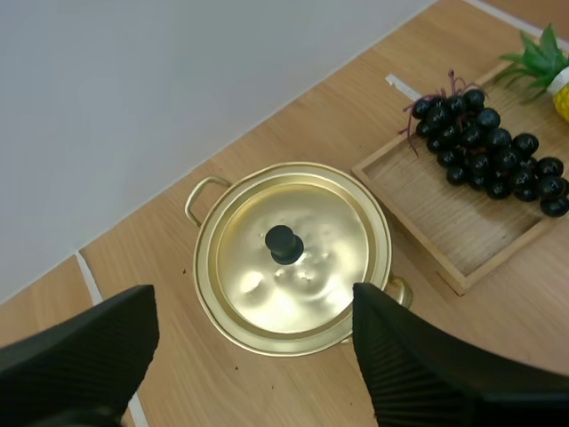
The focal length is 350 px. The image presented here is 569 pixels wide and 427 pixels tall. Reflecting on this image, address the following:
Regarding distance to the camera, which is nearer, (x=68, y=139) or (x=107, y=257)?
(x=68, y=139)

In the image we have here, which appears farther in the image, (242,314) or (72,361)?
(242,314)

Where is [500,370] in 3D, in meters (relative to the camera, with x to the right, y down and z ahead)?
(0.036, 0.027, 0.059)

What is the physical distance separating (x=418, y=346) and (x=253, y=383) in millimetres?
292

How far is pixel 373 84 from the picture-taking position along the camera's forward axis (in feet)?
1.44

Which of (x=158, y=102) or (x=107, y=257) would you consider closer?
(x=158, y=102)

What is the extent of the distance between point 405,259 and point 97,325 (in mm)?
302

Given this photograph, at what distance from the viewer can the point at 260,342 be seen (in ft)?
0.88

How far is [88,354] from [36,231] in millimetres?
381

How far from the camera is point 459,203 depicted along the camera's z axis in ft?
1.12

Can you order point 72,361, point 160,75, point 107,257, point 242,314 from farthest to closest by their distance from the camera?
1. point 107,257
2. point 160,75
3. point 242,314
4. point 72,361

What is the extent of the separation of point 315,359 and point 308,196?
15.2cm

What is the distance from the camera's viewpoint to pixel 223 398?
324 millimetres

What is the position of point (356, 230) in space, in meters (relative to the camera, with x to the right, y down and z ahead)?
(0.054, 0.015, 0.288)

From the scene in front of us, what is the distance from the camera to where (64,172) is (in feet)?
1.14

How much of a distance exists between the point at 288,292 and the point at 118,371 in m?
0.19

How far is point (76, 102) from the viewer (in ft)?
1.00

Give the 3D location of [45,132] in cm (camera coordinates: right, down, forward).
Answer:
(-22.1, -7.2, 30.9)

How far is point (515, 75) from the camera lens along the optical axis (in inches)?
15.12

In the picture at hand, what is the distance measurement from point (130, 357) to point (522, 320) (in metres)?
0.32

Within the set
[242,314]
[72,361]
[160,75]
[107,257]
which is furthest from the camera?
[107,257]

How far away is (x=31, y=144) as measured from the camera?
309 millimetres

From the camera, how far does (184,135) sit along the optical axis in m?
0.40
